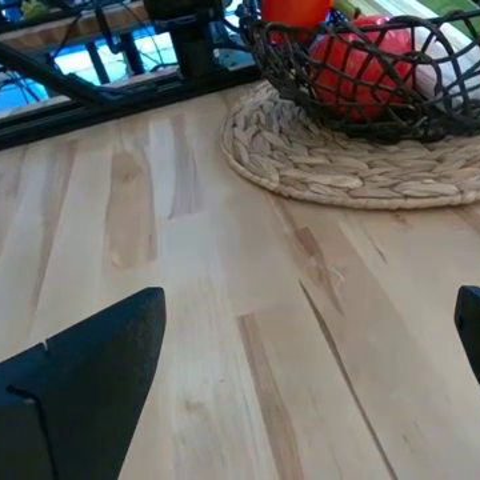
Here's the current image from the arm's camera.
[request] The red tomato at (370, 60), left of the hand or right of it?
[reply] right
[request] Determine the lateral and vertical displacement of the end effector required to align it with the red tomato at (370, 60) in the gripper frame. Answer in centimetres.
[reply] right: 5.0 centimetres, then up: 6.8 centimetres
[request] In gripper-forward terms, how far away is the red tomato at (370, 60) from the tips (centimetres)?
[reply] about 23.7 centimetres
